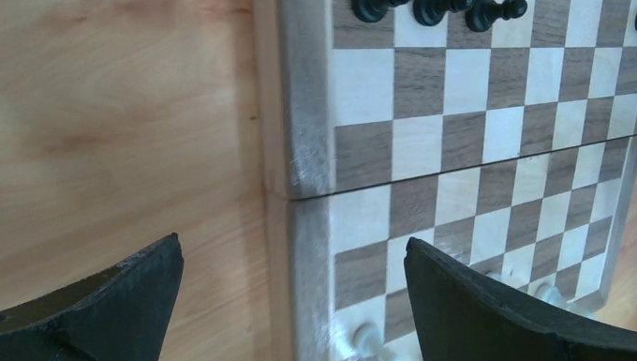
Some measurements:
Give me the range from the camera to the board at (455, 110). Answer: 20.2 cm
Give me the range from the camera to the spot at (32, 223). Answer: 13.9 cm
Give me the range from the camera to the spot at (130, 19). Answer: 14.3 cm
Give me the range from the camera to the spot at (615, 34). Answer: 25.9 cm
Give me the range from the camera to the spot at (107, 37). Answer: 14.1 cm
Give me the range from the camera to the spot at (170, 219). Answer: 16.5 cm
